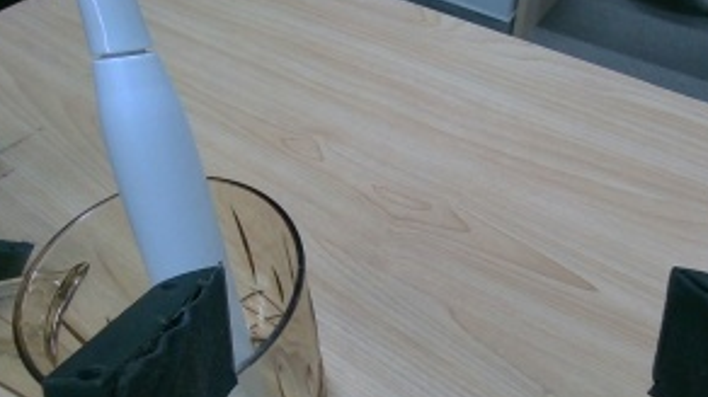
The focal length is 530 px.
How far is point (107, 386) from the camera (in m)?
0.06
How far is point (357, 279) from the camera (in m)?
0.27
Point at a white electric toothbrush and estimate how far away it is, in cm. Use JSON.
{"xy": [149, 136], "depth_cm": 13.7}
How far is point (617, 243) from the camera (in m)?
0.28
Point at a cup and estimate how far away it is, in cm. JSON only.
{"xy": [83, 282], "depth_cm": 16.1}
